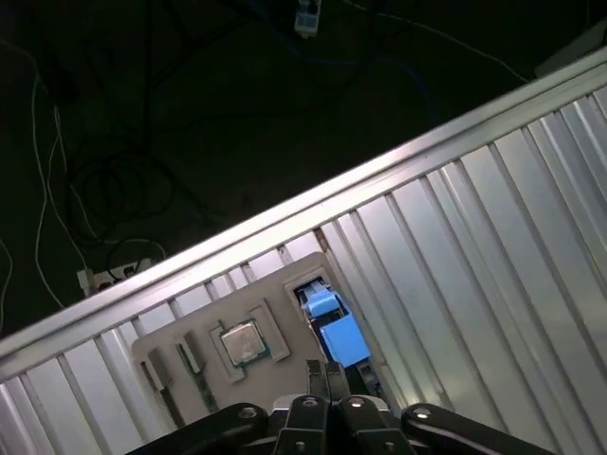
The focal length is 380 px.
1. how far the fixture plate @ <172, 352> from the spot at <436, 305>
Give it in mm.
262 millimetres.
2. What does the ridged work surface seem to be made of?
It seems to be made of metal, probably aluminium.
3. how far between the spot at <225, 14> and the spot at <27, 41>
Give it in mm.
640 millimetres.
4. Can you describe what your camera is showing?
My dark gripper is over a grey plate holding a small square chip-like part and a bright blue part, on a grooved silvery table, with cables on the dark floor beyond.
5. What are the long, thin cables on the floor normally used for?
They are normally used to carry power or data between devices.
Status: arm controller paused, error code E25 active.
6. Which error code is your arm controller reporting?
The arm controller is reporting error code E25.
